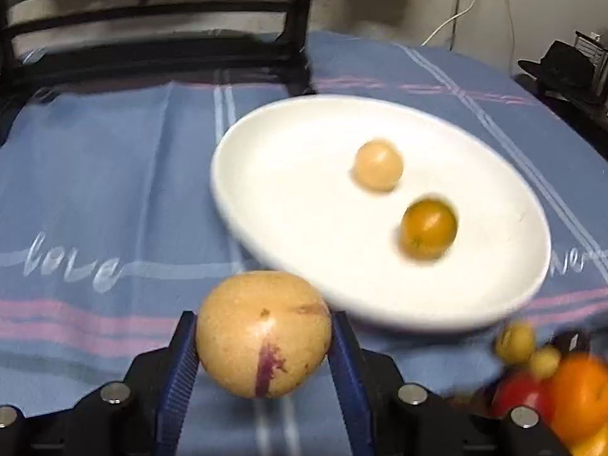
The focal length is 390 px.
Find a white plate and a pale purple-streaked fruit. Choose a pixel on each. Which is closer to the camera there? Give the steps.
White plate: at (262, 175), depth ≈ 29.2 cm
Pale purple-streaked fruit: at (265, 333), depth ≈ 9.9 cm
Compare the depths: 9.9 < 29.2
Answer: pale purple-streaked fruit
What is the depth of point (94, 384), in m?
0.167
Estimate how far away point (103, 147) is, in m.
0.322
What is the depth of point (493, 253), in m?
0.250
